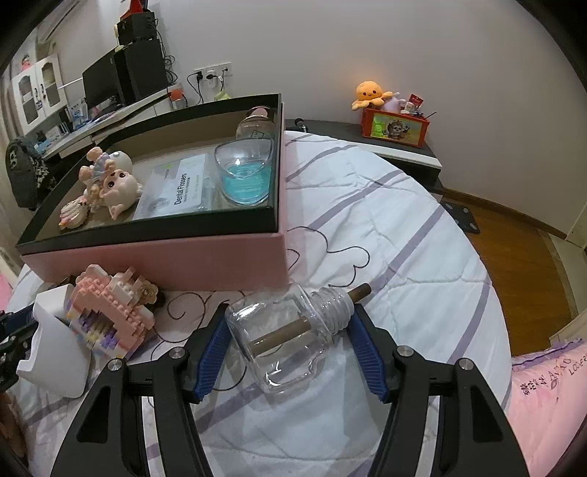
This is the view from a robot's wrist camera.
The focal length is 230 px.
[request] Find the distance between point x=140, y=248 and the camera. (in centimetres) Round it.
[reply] 10 cm
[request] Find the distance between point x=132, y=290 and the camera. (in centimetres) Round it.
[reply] 10 cm
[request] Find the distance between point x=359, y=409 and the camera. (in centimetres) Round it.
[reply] 8 cm
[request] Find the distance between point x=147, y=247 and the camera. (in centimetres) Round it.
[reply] 10 cm
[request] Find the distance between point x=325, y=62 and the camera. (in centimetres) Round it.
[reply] 85 cm
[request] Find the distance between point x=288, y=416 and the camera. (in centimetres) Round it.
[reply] 8 cm
